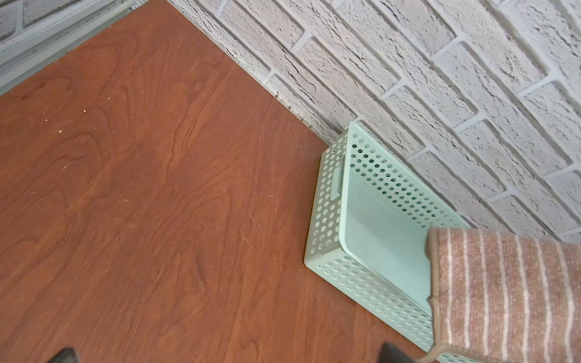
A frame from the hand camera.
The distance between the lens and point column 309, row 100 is 60.6 centimetres.
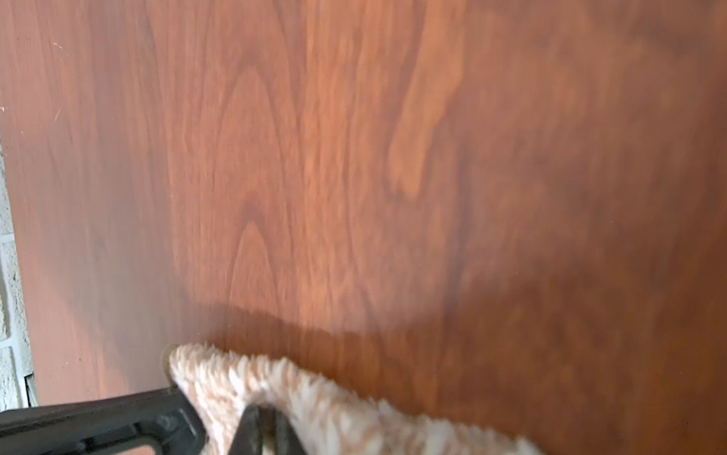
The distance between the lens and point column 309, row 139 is 8.5 centimetres.
